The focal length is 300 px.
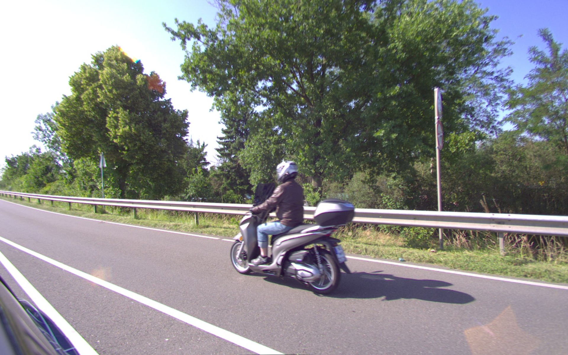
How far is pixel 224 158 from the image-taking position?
40941mm

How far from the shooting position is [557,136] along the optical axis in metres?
12.5

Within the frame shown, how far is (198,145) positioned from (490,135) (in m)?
38.6

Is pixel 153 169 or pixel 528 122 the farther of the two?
pixel 153 169

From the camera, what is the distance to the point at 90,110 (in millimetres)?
17652

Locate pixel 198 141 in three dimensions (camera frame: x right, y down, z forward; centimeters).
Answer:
(-1271, -529, 4603)

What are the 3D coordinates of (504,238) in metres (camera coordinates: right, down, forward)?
(3.73, 1.00, 4.90)

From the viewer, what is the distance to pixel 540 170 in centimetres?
1268

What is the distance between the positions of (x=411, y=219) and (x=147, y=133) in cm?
1501

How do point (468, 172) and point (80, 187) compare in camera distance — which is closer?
point (468, 172)

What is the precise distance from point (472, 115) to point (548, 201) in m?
6.71

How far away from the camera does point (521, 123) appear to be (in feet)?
44.1

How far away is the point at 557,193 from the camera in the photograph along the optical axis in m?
12.4

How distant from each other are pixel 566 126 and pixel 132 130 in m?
20.0

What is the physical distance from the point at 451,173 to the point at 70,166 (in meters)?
32.5

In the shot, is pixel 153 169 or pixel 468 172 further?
pixel 153 169

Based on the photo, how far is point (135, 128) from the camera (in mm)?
15966

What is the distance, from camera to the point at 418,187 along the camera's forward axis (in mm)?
15141

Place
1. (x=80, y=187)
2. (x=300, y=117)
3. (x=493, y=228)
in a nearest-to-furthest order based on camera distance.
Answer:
(x=493, y=228), (x=300, y=117), (x=80, y=187)

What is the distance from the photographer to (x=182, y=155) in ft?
65.1

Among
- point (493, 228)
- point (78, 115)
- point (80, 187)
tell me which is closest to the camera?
point (493, 228)

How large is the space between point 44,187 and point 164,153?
88.5 feet

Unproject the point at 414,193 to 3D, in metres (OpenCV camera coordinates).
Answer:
(7.09, 0.84, 15.49)
